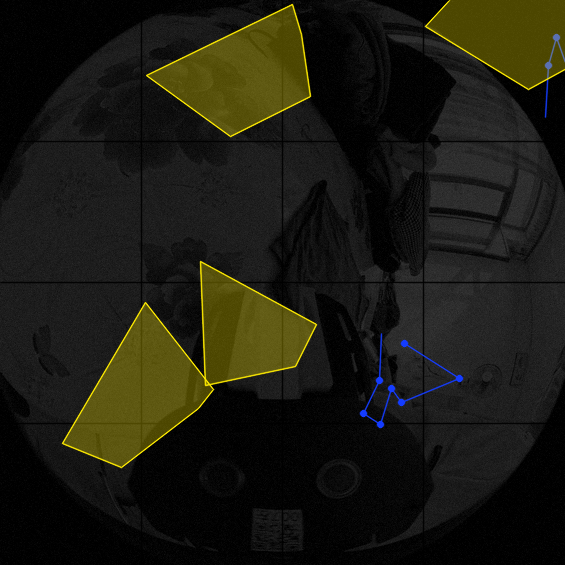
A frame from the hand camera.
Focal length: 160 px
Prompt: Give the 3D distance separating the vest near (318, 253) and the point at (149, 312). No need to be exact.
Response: 0.25 m

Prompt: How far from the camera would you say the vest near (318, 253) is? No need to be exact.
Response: 0.28 m

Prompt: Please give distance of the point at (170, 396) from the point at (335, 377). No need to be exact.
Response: 0.14 m

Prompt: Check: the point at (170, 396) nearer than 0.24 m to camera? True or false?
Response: true

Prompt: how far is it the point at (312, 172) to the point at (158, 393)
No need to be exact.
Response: 0.36 m

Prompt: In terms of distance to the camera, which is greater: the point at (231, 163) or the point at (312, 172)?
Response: the point at (312, 172)

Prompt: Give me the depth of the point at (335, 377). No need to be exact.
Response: 0.06 m

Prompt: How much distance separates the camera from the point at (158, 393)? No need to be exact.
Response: 0.10 m

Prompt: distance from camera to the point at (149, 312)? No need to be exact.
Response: 0.10 m

